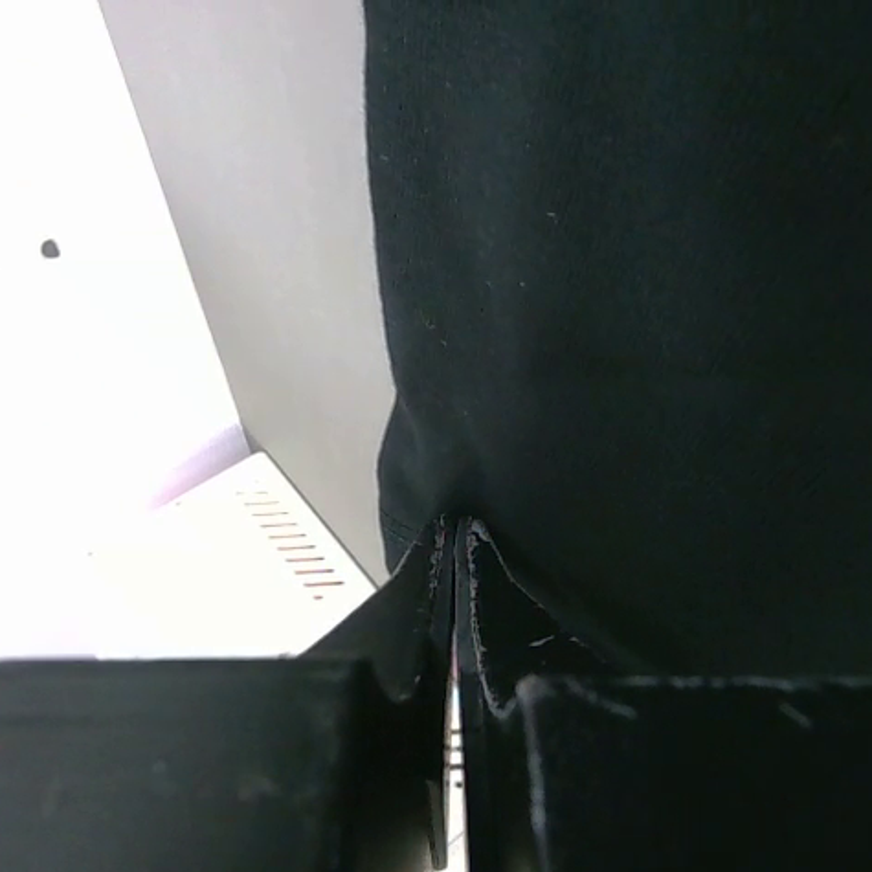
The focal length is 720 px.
Prompt: left or right of the jaws: the black cloth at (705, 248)
Response: That's right.

